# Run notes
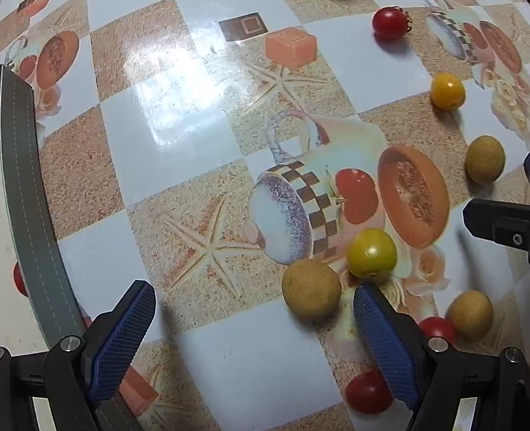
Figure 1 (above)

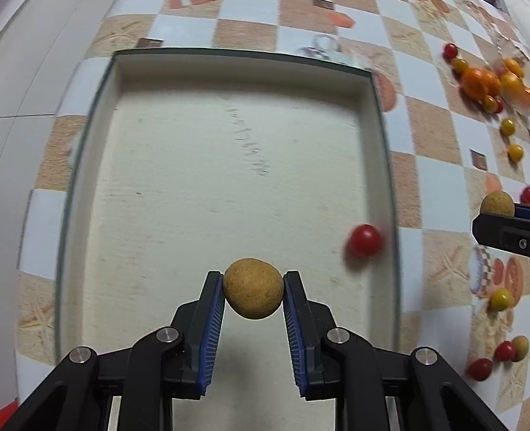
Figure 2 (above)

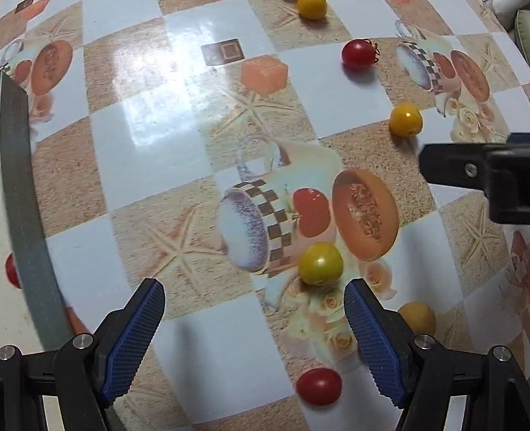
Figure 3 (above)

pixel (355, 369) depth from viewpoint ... 0.15 m
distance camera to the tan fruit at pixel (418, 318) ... 0.13 m
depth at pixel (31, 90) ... 0.15 m
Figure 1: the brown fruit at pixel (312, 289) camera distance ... 0.11 m
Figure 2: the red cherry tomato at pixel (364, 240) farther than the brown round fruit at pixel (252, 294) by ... 0.08 m
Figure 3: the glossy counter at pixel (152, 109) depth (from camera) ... 0.15 m
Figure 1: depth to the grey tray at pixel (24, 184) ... 0.11 m
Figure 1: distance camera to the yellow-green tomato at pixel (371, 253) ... 0.11 m
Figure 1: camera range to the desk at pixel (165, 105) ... 0.14 m
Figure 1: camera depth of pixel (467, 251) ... 0.13 m
